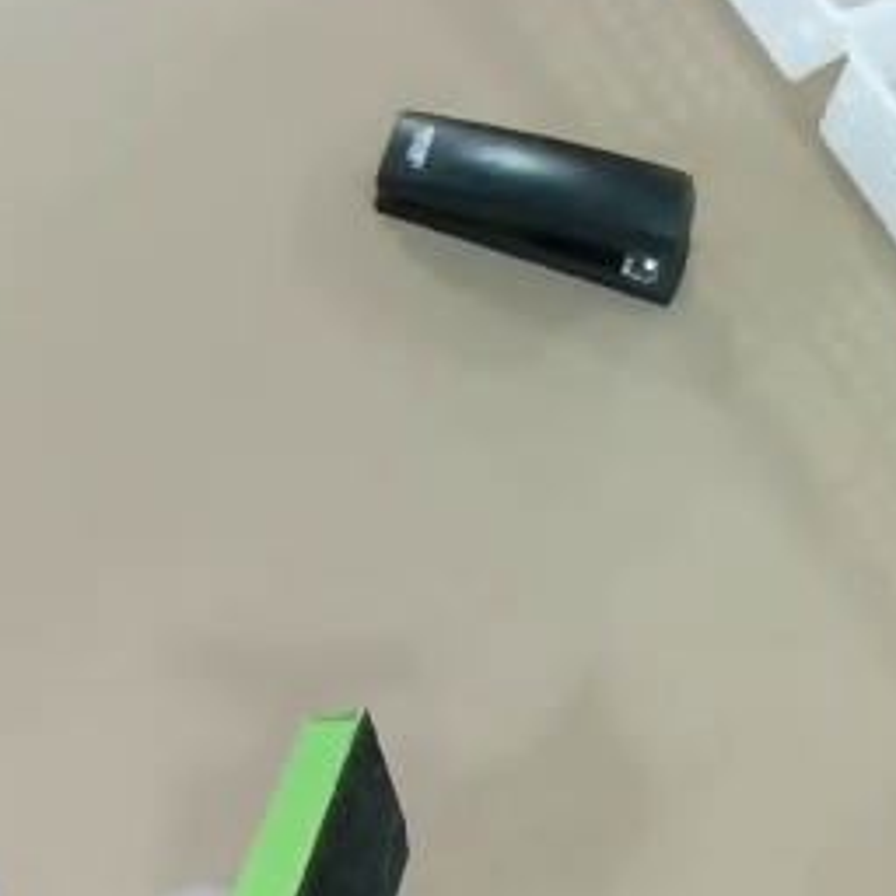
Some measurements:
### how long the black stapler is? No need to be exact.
5 inches

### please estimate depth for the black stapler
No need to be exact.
17 inches

